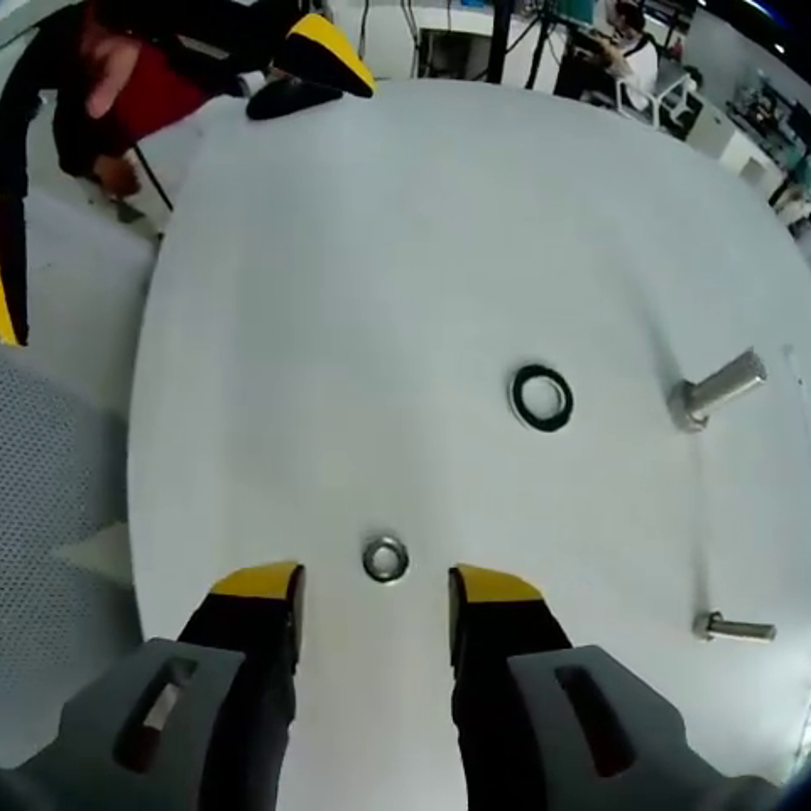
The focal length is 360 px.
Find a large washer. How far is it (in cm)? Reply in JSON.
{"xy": [543, 397], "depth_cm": 14.9}
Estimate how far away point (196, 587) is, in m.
0.129
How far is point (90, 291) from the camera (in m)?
0.171
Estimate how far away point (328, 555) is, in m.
0.133
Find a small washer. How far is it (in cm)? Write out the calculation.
Pixel: (386, 558)
Edges: (362, 559), (408, 559)
Size in the image = 408 − 362 = 46 px
Real size ≈ 1.8 cm
Distance from the camera = focal length × real size / size in the image = 360 × 1.8 / 46 = 14.1 cm
